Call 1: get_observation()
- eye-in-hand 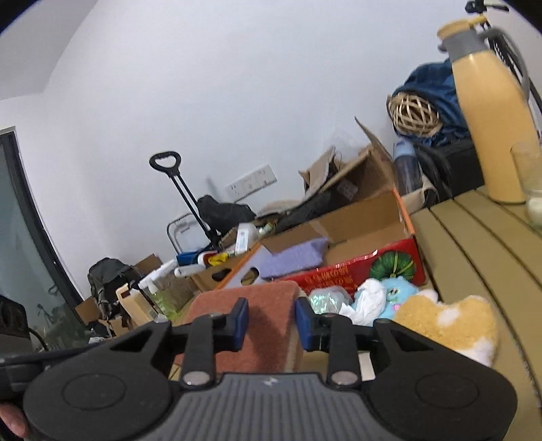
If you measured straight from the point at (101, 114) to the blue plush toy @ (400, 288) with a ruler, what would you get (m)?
1.873 metres
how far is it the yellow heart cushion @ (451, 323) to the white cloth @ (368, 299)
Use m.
0.097 metres
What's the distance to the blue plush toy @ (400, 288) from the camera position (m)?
0.236 metres
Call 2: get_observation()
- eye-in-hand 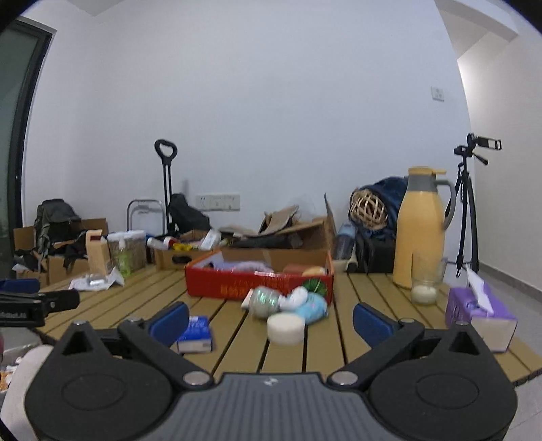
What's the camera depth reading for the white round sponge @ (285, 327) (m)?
0.368 metres
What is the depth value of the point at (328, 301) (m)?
0.499 metres
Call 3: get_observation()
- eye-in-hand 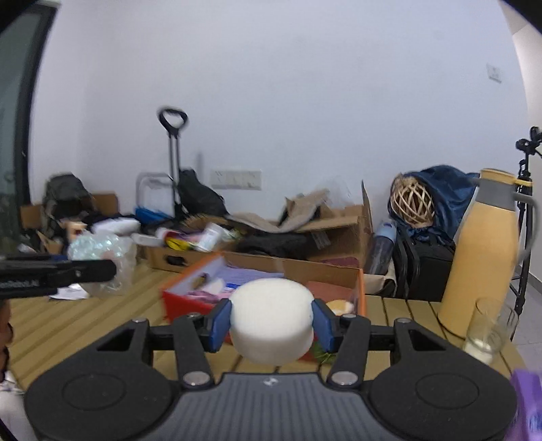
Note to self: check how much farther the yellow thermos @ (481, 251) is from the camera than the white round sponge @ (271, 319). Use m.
0.195 metres
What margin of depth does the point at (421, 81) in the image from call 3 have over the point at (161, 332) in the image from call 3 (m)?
0.697 metres
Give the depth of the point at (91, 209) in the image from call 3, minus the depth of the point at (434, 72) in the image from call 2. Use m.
0.309 metres
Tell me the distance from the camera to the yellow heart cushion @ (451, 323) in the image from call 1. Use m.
0.142 metres
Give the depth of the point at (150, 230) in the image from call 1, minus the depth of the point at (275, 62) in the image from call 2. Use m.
0.331 metres
